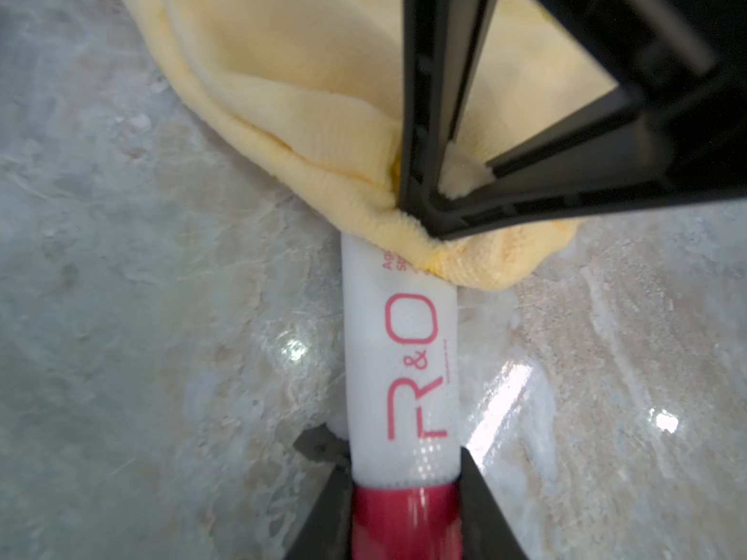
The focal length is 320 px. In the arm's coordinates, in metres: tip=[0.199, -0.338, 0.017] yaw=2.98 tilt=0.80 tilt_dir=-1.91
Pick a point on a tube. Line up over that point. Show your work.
Tube: pixel (401, 303)
Going straight down, the gripper lands at: (408, 456)
Gap right in the image ≈ -0.006 m
Gap up in the image ≈ 0.038 m
Image right, in the arm's axes = (cos(yaw), sin(yaw)) = (cos(2.98), sin(2.98)) = (-0.987, 0.161)
Image up, in the arm's axes = (-sin(yaw), cos(yaw)) = (-0.161, -0.987)
Move = gap right × image right + gap up × image up = -0.006 × (-0.987, 0.161) + 0.038 × (-0.161, -0.987) = (0.000, -0.038) m
Goal = tip + move = (0.199, -0.338) + (0.000, -0.038) = (0.199, -0.376) m
Distance to move = √(0.000² + (-0.038)²) = 0.038 m
Lined up before moving (within 0.02 m)? 0.038 ≥ 0.02, so no
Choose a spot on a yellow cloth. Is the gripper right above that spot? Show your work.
Yellow cloth: pixel (280, 59)
Going straight down, the gripper lands at: (408, 456)
Gap right in the image ≈ -0.044 m
Gap up in the image ≈ 0.108 m
Image right, in the arm's axes = (cos(yaw), sin(yaw)) = (cos(2.98), sin(2.98)) = (-0.987, 0.161)
Image up, in the arm's axes = (-sin(yaw), cos(yaw)) = (-0.161, -0.987)
Move = gap right × image right + gap up × image up = -0.044 × (-0.987, 0.161) + 0.108 × (-0.161, -0.987) = (0.026, -0.114) m
Goal = tip + move = (0.199, -0.338) + (0.026, -0.114) = (0.225, -0.452) m
Distance to move = √(0.026² + (-0.114)²) = 0.117 m
Lined up (within 0.02 m)? 0.117 ≥ 0.02, so no
